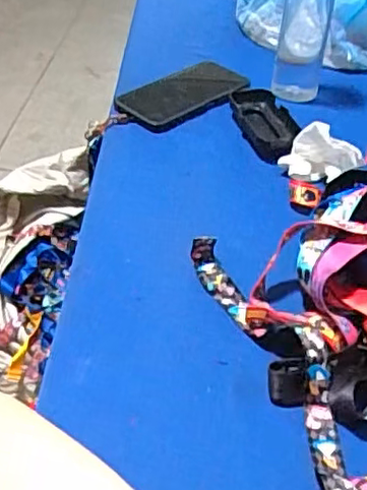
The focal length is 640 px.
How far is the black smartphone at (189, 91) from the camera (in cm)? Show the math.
Edge pixels: (128, 118), (238, 73)
Real span across the view: about 14.1 cm
Apparent span = sqrt((238 - 128)^2 + (118 - 73)^2) = 119 px
Distance from the camera = focal length * real span / apparent span = 640 * 14.1 / 119 = 75.8 cm
